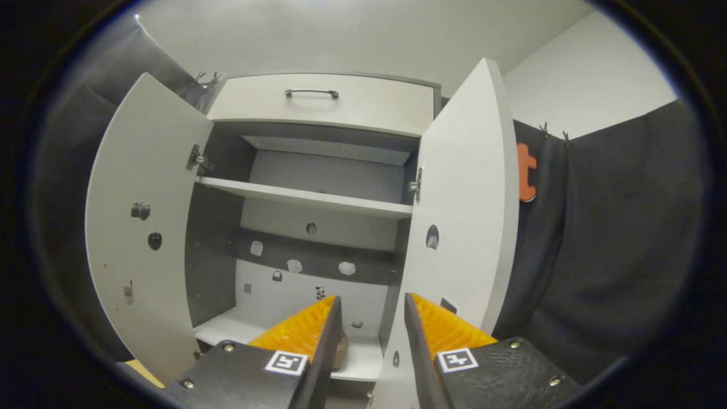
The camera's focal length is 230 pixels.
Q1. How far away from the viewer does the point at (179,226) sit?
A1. About 33.5 cm.

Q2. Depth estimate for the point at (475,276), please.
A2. About 14.1 cm.

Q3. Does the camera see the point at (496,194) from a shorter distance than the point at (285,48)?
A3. Yep.

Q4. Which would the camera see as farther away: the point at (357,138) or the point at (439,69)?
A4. The point at (439,69).

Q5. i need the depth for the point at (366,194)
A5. About 64.0 cm.

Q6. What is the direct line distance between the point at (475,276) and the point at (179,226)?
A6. About 49.4 cm.

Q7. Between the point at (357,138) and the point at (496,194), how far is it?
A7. About 33.8 cm.

